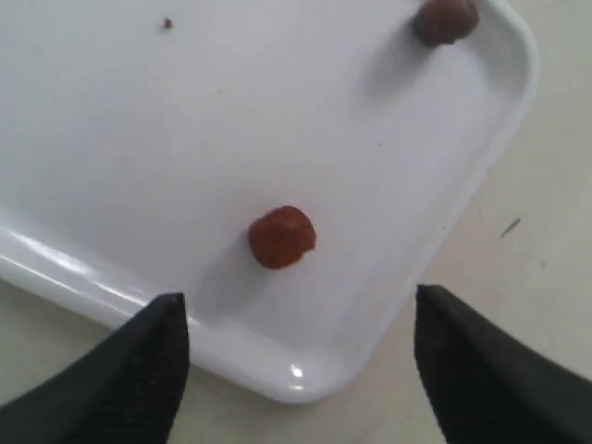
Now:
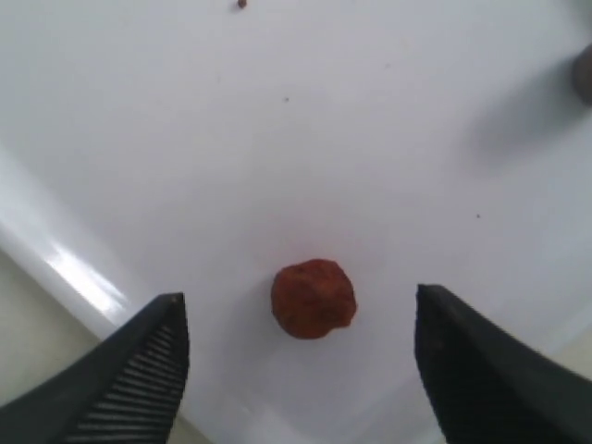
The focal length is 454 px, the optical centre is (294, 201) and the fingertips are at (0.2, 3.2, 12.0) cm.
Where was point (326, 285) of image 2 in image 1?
[292, 221]
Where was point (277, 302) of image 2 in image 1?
[256, 245]
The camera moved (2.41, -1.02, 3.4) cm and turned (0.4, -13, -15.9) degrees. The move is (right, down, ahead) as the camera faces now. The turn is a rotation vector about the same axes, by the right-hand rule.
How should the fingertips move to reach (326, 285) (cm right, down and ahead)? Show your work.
Same point in image 1: (292, 221)
Lens distortion: small
Without the rotation = (292, 221) rotated by (-0.4, 13, 15.9) degrees = (389, 238)
Disparity in x = 389 - 326 = 63 px
Pixels from centre = 389 - 294 = 95 px
Depth = (focal length * move right - pixels from centre * move ahead) / disparity = (454 * 2.41 - 95 * 3.4) / 63 = (1094.14 - 323) / 63 = 771.14 / 63 = 12.2 cm
Right of the camera = (x - centre x) * depth / focal length = (326 - 294) * 12.2 / 454 = 0.9 cm
Down from the camera = (y - centre y) * depth / focal length = (285 - 201) * 12.2 / 454 = 2.3 cm
Offset = (right, down, depth) - fingertips = (0.9, 2.3, 12.2) - (0.2, 3.2, 12.0) = (0.7, -0.9, 0.2) cm
Between the fingers? maybe
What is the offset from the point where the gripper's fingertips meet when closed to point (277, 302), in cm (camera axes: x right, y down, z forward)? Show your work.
Same point in image 1: (256, 245)
Lens distortion: small
Without the rotation = (256, 245) rotated by (-0.4, 13, 15.9) degrees = (347, 250)
Disparity in x = 347 - 277 = 70 px
Pixels from centre = 347 - 294 = 53 px
Depth = (focal length * move right - pixels from centre * move ahead) / disparity = (454 * 2.41 - 53 * 3.4) / 70 = (1094.14 - 180.2) / 70 = 913.94 / 70 = 13.1 cm
Right of the camera = (x - centre x) * depth / focal length = (277 - 294) * 13.1 / 454 = -0.5 cm
Down from the camera = (y - centre y) * depth / focal length = (302 - 201) * 13.1 / 454 = 2.9 cm
Offset = (right, down, depth) - fingertips = (-0.5, 2.9, 13.1) - (0.2, 3.2, 12.0) = (-0.7, -0.3, 1.1) cm
Between the fingers? maybe
